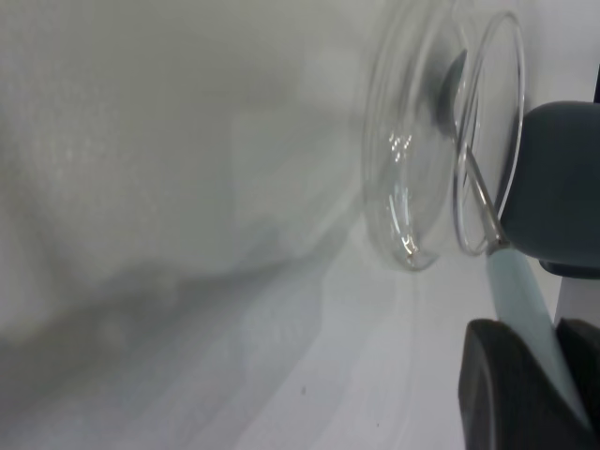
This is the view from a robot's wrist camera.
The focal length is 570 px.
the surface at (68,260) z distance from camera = 8.1 centimeters.
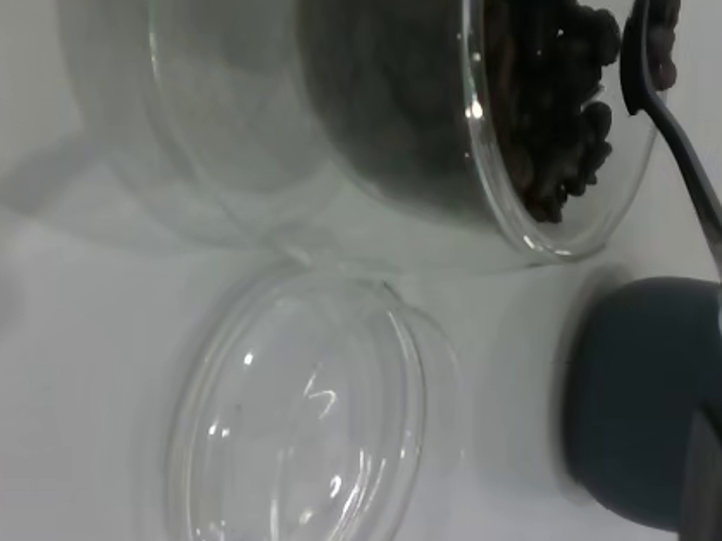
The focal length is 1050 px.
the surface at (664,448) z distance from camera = 35.4 centimeters.
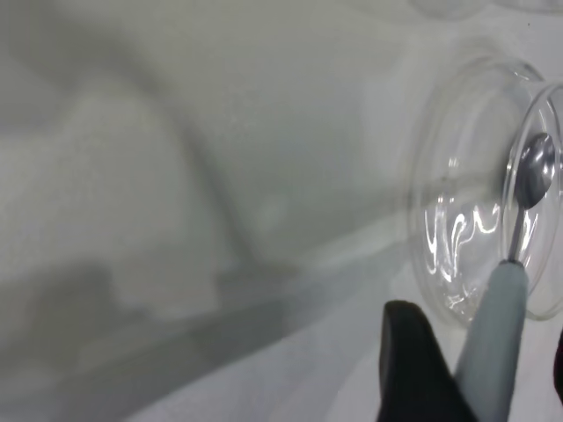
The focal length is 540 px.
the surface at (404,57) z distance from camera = 15.1 centimeters.
